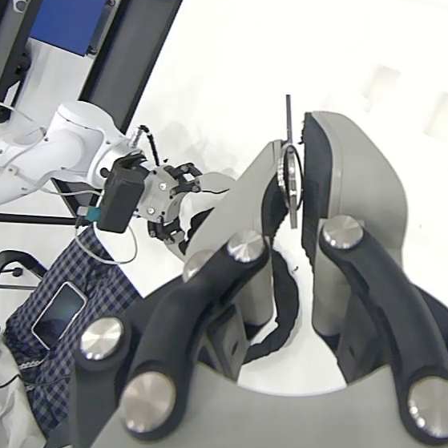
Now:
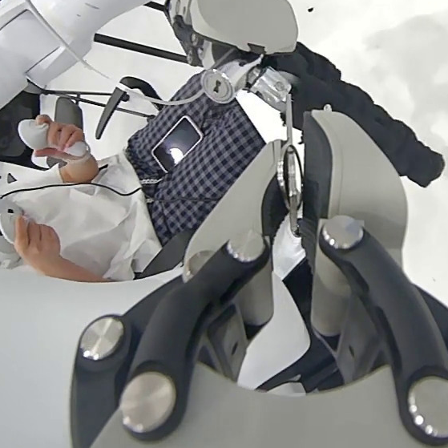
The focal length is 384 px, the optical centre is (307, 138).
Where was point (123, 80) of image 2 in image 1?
[0, 255]
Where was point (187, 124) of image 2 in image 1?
[69, 291]
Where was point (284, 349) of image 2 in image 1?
out of view
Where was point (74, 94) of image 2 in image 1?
out of view
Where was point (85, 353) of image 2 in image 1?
on the gripper
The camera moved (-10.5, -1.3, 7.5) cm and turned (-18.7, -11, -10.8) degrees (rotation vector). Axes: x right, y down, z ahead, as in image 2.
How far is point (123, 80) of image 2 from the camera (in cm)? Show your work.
In image 1: (0, 255)
Lens distortion: too large to triangulate
Estimated depth ≈ 110.1 cm
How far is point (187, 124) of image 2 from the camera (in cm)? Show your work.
In image 1: (69, 291)
Lens distortion: too large to triangulate
Estimated depth ≈ 94.7 cm
